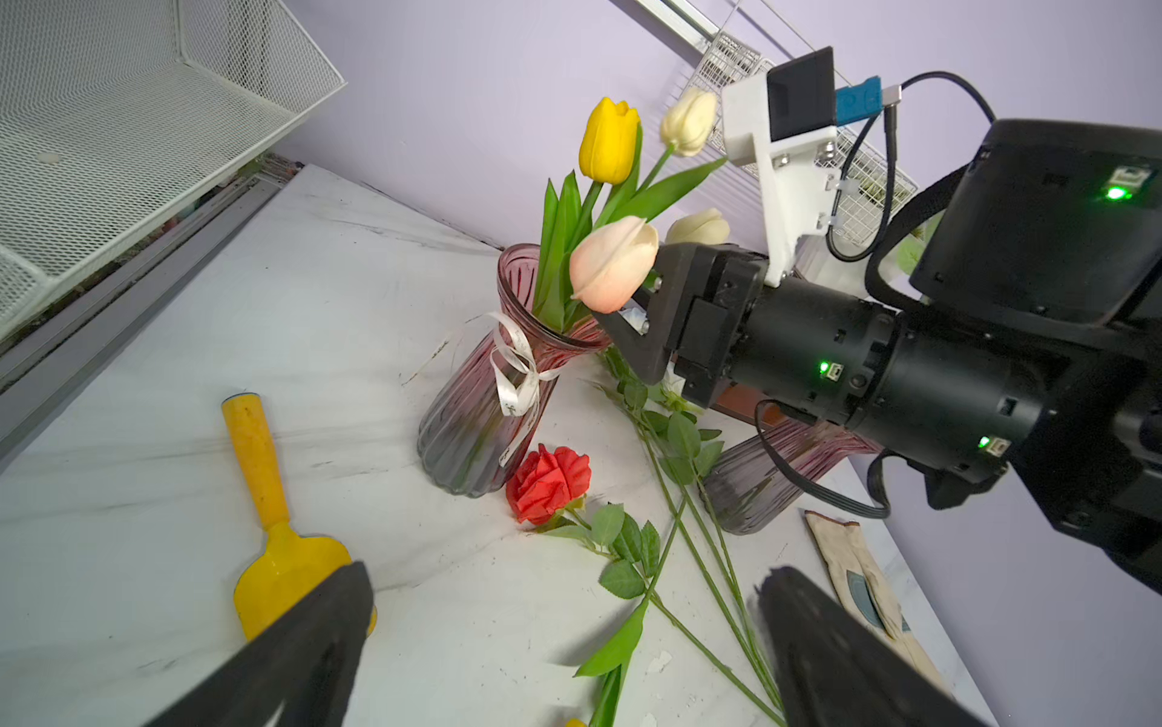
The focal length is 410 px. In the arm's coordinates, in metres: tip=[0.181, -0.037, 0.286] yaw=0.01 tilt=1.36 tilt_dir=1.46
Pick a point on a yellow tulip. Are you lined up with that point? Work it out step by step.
Yellow tulip: pixel (610, 132)
Where the gripper would land, going straight down: below the image
Offset right in the image ≈ 0.001 m
Offset up in the image ≈ 0.228 m
Image right, in the arm's axes = (cos(yaw), sin(yaw)) = (cos(0.01), sin(0.01)) = (1.000, 0.010)
Image up, in the arm's axes = (-sin(yaw), cos(yaw)) = (-0.010, 1.000)
Move = offset right × image right + offset up × image up = 0.001 × (1.000, 0.010) + 0.228 × (-0.010, 1.000) = (-0.001, 0.228) m
Goal = tip + move = (0.181, -0.037) + (-0.001, 0.228) = (0.180, 0.191) m
Length of the move = √((-0.001)² + 0.228²) = 0.228 m
Lined up (within 0.02 m)? 0.228 ≥ 0.02, so no
